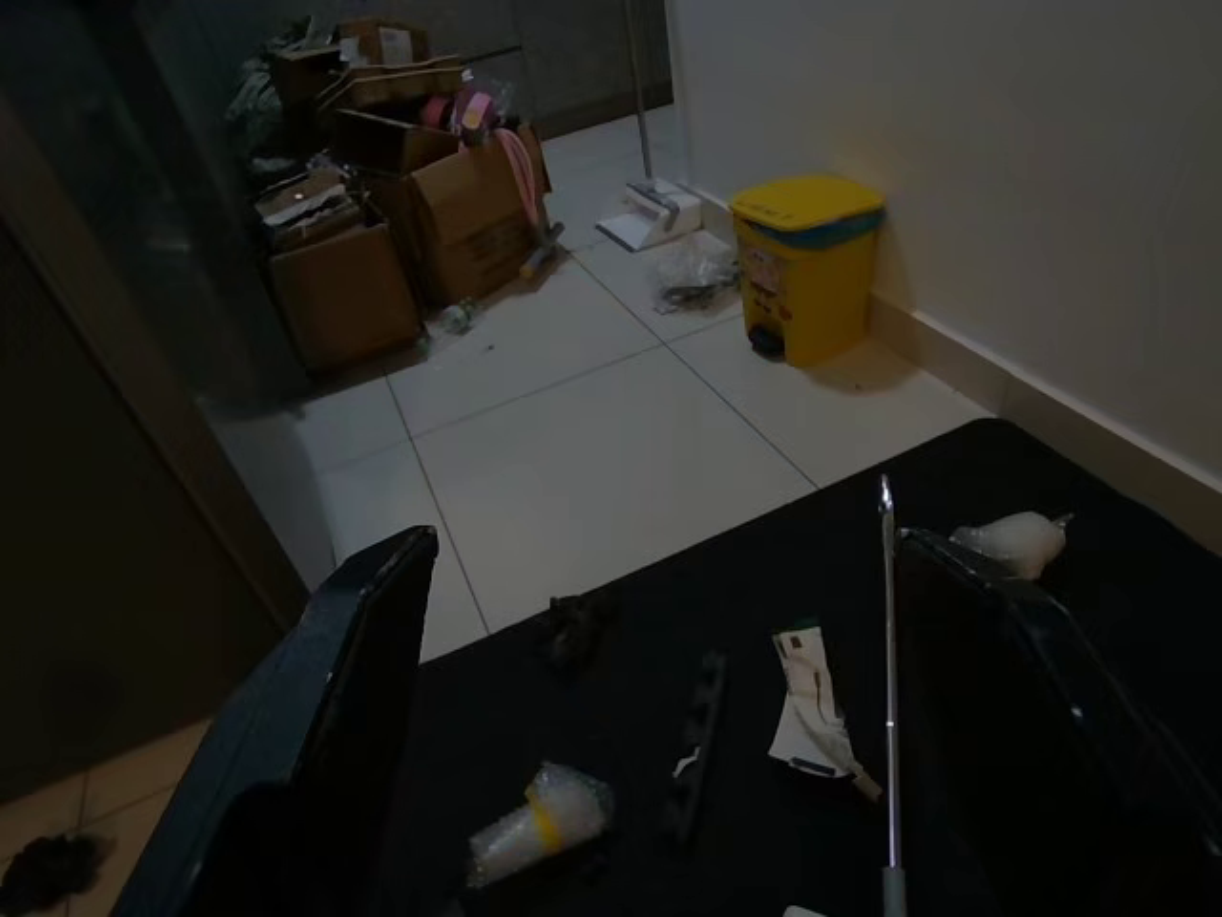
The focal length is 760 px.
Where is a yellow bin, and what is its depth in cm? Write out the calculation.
Position in the image: (808, 230)
Opposite edges: (742, 278), (871, 263)
Span in pixels = √((871 − 742)² + (278 − 263)²) = 130 px
True span ≈ 22.3 cm
Depth = focal length × true span / span in pixels = 760 × 22.3 / 130 = 130.4 cm
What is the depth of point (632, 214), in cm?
198.2
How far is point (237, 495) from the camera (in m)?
0.819
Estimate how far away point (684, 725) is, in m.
0.874
